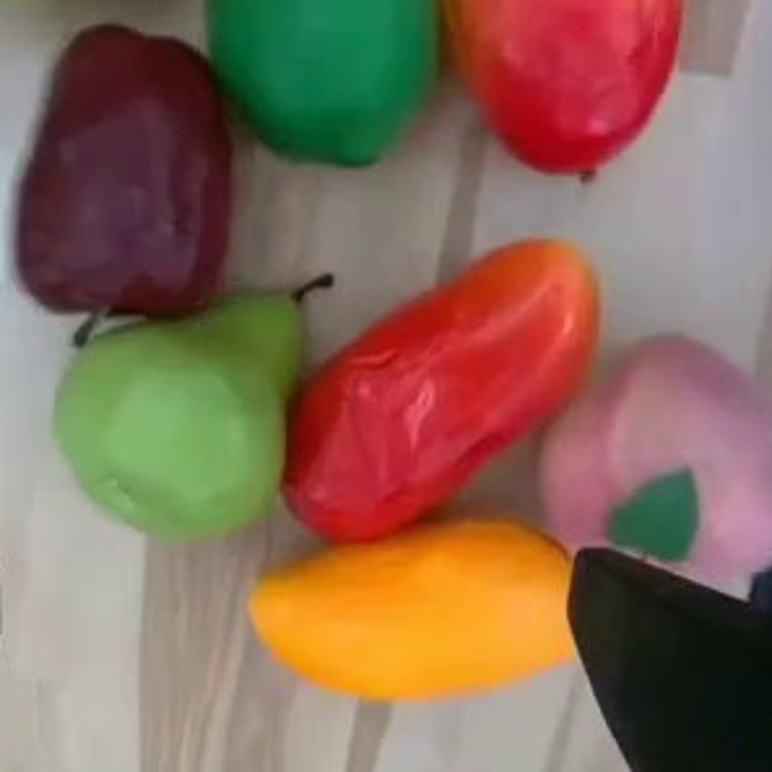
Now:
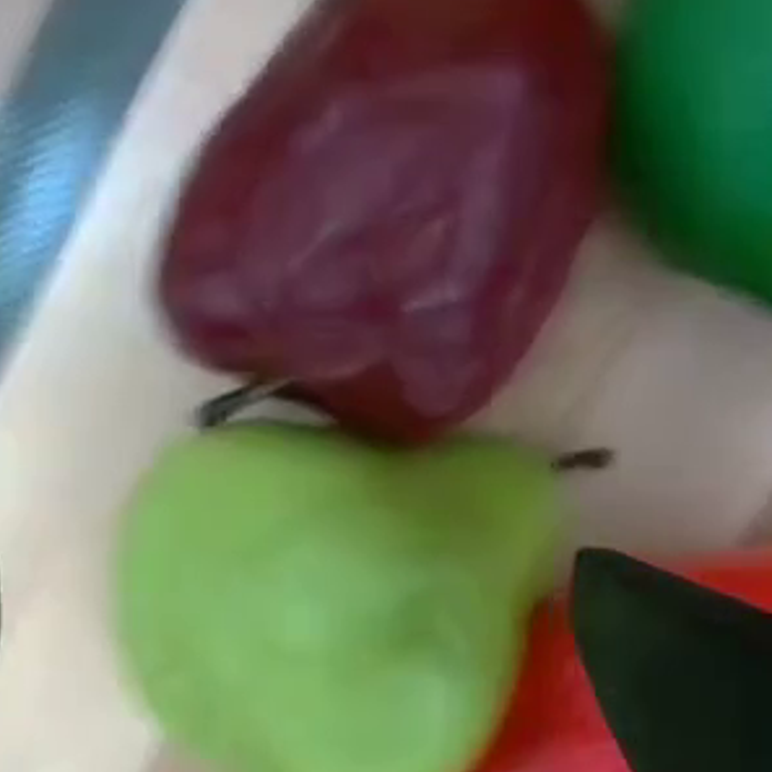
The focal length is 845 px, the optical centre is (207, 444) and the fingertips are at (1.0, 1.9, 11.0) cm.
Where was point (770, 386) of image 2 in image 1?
[413, 199]
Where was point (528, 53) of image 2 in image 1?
[154, 87]
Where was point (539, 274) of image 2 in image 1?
[205, 199]
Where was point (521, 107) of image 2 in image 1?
[159, 118]
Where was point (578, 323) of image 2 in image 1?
[280, 207]
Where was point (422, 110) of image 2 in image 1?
[112, 136]
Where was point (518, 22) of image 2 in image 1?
[143, 72]
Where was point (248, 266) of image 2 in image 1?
[56, 251]
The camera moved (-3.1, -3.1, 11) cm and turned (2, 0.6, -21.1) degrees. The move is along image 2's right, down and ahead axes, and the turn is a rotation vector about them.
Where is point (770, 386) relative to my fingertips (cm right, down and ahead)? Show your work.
Same point in image 1: (413, 199)
Lens distortion: small
Without the rotation = (413, 199) rotated by (-2, -0.6, 21.1) degrees = (470, 318)
Parallax in x = 470 - 770 = -300 px
Pixels from centre = 470 - 207 = 263 px
Depth = (focal length · move right - pixels from centre · move ahead) / parallax = (845 · (-3.1) - 263 · 11) / (-300) = (-2619.5 - 2893) / (-300) = -5512.5 / (-300) = 18.4 cm
Right of the camera = (x - centre x) · depth / focal length = (770 - 207) · 18.4 / 845 = 12.3 cm
Down from the camera = (y - centre y) · depth / focal length = (386 - 444) · 18.4 / 845 = -1.3 cm
Offset = (right, down, depth) - fingertips = (12.3, -1.3, 18.4) - (1.0, 1.9, 11.0) = (11.3, -3.2, 7.4) cm
Between the fingers? no
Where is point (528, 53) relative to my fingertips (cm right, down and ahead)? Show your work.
Same point in image 1: (154, 87)
Lens distortion: small
Without the rotation = (154, 87) rotated by (-2, -0.6, 21.1) degrees = (271, 124)
Parallax in x = 271 - 528 = -257 px
Pixels from centre = 271 - 207 = 64 px
Depth = (focal length · move right - pixels from centre · move ahead) / parallax = (845 · (-3.1) - 64 · 11) / (-257) = (-2619.5 - 704) / (-257) = -3323.5 / (-257) = 12.9 cm
Right of the camera = (x - centre x) · depth / focal length = (528 - 207) · 12.9 / 845 = 4.9 cm
Down from the camera = (y - centre y) · depth / focal length = (53 - 444) · 12.9 / 845 = -6.0 cm
Offset = (right, down, depth) - fingertips = (4.9, -6.0, 12.9) - (1.0, 1.9, 11.0) = (3.9, -7.9, 1.9) cm
Between the fingers? no
